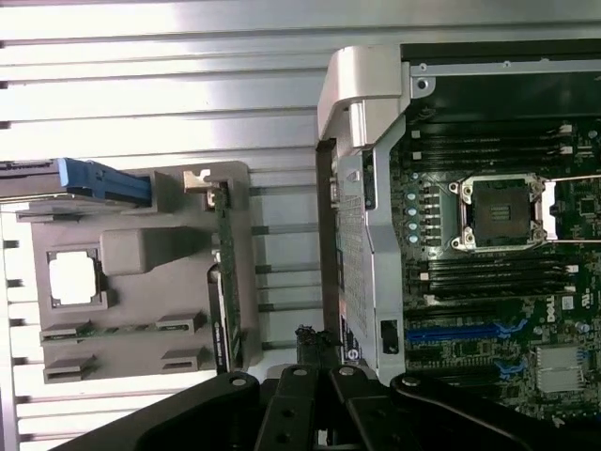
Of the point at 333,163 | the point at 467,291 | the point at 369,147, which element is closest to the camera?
the point at 369,147

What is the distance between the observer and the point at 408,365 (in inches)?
14.47

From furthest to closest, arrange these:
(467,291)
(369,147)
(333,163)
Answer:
(467,291)
(333,163)
(369,147)

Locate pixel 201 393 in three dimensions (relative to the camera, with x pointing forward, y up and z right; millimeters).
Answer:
(94, -42, -25)

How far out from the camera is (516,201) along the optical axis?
365mm

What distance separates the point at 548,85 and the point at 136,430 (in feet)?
0.979

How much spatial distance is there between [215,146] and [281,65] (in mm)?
106

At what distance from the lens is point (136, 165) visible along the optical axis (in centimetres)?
37.5

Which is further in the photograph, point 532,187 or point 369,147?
point 532,187

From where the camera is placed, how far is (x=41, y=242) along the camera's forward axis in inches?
14.34

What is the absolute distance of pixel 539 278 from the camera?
36.5 cm

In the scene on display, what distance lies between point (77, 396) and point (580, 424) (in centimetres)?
52.1

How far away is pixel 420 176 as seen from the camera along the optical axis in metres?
0.363

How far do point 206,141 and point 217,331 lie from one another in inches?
7.48

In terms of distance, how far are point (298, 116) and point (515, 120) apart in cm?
21.5

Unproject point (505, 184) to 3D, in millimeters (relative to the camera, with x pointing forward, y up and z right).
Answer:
(365, 45, 205)

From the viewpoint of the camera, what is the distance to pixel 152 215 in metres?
0.364

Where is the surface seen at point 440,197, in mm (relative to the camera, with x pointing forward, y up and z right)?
(364, 32, 139)

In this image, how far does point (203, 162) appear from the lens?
37.6cm

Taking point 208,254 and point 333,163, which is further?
point 208,254

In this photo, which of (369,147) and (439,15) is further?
(439,15)

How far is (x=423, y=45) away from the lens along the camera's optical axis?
0.692ft

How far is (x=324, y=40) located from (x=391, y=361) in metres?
0.316
